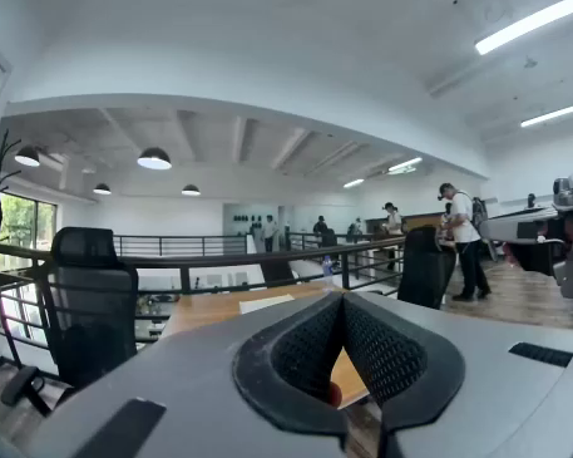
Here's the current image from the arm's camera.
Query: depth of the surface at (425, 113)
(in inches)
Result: Approximately 83.5 inches.
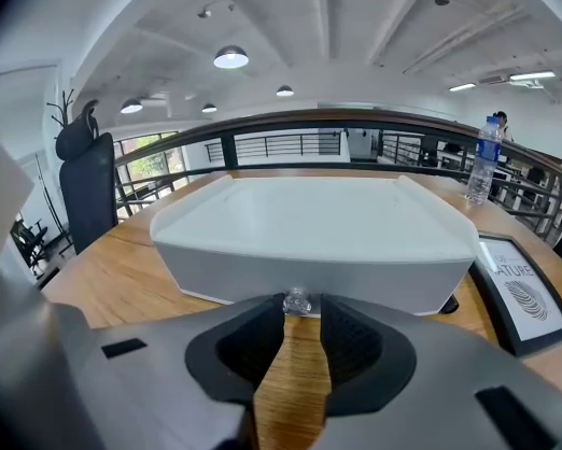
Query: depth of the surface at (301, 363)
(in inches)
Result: Approximately 3.7 inches.
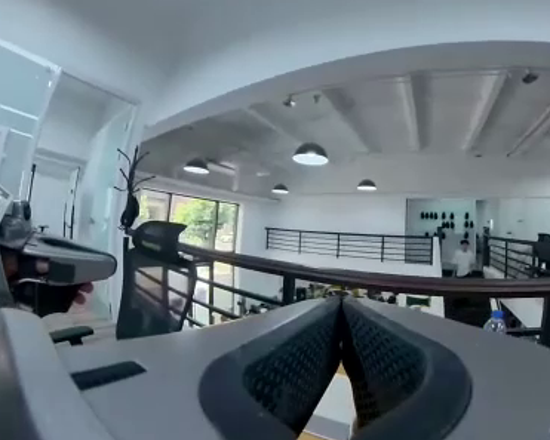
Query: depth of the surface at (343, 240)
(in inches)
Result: Approximately 261.7 inches.
